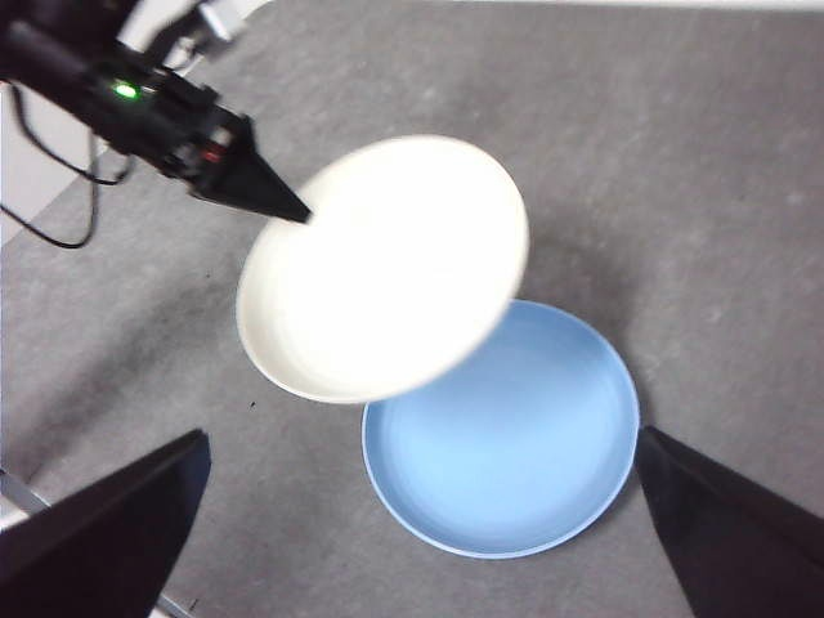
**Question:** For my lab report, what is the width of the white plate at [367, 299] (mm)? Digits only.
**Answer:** 192

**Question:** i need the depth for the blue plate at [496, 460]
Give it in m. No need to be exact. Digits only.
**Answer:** 0.42

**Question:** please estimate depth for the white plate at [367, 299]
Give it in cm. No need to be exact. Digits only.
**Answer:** 39

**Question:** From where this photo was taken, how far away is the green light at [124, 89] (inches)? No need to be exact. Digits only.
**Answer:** 13

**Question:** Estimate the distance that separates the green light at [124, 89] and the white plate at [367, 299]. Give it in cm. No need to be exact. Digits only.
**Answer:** 19

